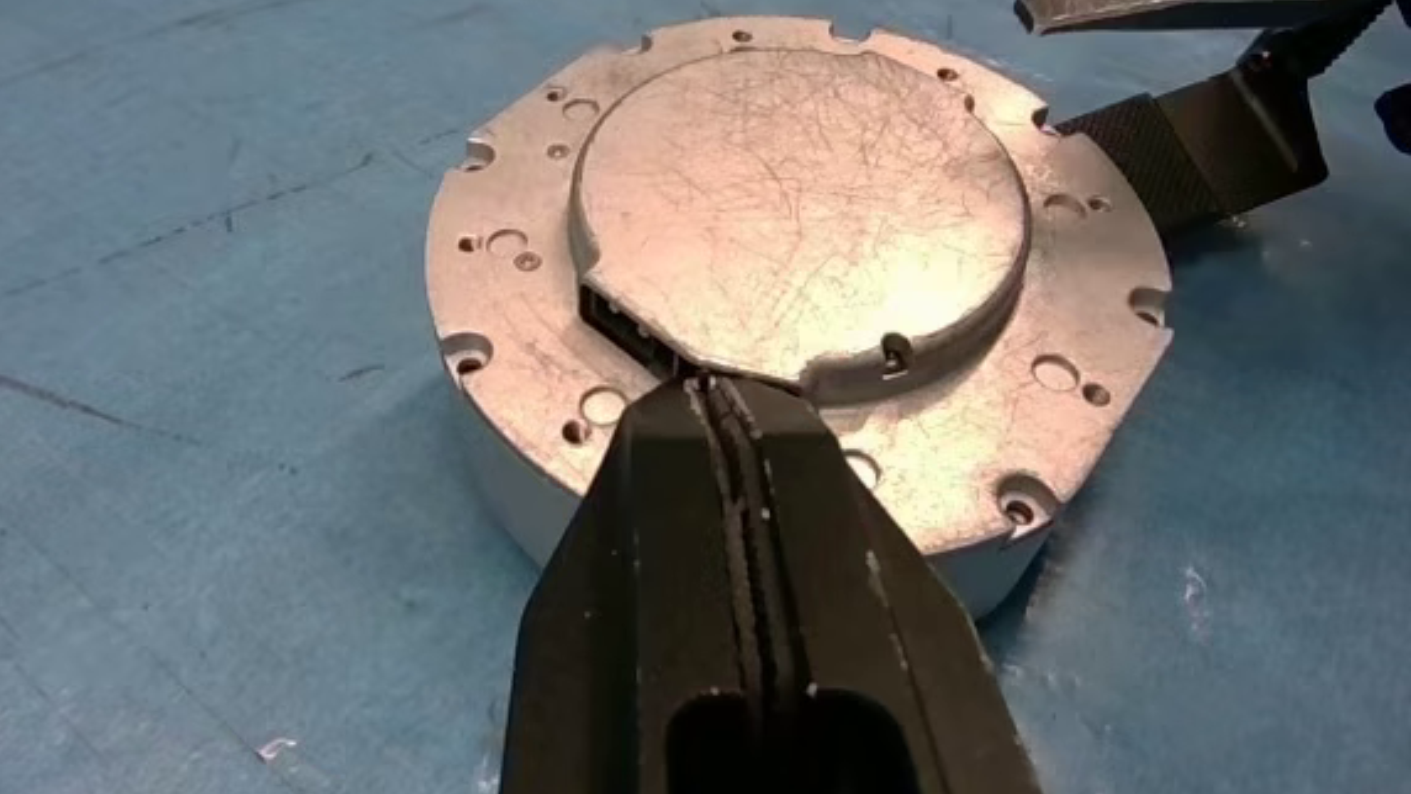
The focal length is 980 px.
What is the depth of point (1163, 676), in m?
0.12
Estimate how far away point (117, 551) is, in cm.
13.0
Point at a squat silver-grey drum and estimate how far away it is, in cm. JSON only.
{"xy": [854, 220], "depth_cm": 11.9}
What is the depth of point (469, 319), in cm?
11.9
